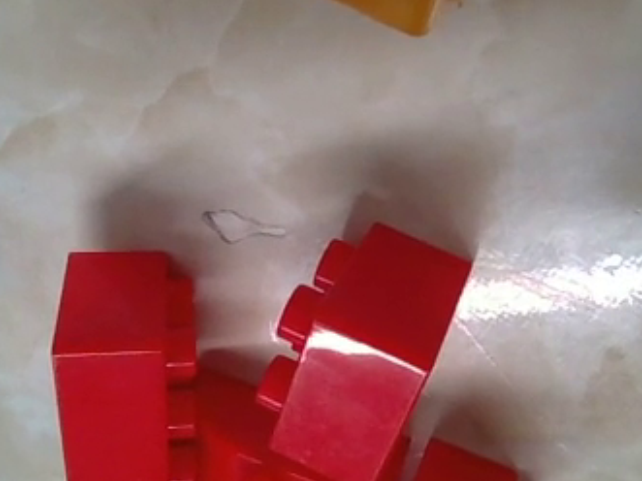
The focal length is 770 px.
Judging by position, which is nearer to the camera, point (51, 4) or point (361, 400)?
point (361, 400)

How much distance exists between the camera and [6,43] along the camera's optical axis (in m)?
0.148

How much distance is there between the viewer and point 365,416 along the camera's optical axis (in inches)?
4.63

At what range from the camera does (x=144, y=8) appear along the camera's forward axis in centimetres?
13.4

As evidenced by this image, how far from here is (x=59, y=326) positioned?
0.136 metres

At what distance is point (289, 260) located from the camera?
0.487 ft

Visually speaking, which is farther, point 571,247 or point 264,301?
point 264,301

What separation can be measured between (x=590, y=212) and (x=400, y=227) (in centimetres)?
3.3

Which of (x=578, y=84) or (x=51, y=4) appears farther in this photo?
(x=51, y=4)

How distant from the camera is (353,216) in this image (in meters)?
0.139

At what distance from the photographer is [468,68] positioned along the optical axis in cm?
11.9

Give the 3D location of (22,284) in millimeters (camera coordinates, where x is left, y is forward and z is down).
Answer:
(69, 179, 10)

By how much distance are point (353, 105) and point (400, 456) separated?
0.072 metres

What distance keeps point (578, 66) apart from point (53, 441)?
16.3 centimetres

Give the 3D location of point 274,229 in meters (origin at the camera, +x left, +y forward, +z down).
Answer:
(0.009, 0.146, -0.002)

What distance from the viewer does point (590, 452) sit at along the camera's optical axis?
0.145m

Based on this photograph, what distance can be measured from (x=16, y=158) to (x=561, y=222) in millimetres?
110

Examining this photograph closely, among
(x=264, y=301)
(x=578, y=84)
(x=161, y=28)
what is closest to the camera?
(x=578, y=84)

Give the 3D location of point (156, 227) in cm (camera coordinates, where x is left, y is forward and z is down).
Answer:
(3.3, 15.6, -0.3)

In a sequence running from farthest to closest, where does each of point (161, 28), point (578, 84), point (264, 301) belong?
1. point (264, 301)
2. point (161, 28)
3. point (578, 84)

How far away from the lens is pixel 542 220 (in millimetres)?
126

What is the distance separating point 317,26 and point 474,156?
0.033 metres

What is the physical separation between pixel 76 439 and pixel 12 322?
0.188 ft
